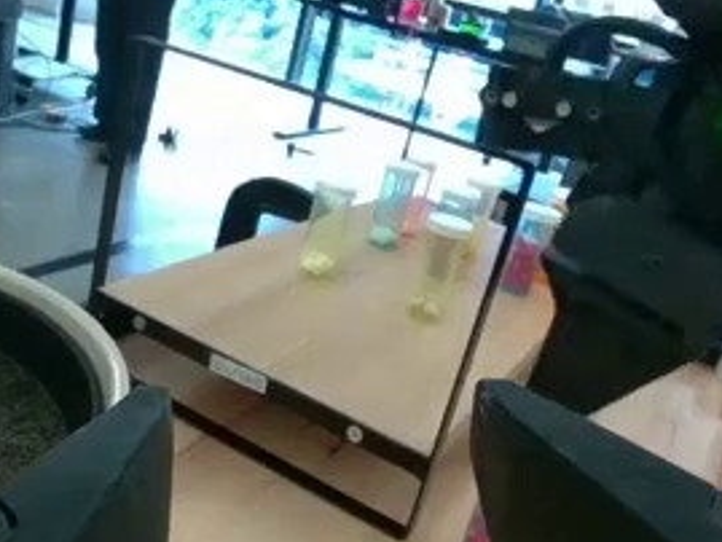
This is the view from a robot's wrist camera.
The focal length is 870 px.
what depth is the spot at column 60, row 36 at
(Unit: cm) 436.6 cm.
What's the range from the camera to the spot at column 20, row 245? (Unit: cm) 247.9 cm.
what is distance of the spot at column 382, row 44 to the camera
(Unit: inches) 163.2 in.
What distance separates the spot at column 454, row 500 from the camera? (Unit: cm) 43.9 cm.
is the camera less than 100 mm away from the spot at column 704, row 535 Yes.
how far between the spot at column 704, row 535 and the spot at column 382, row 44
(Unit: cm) 421.8 cm.
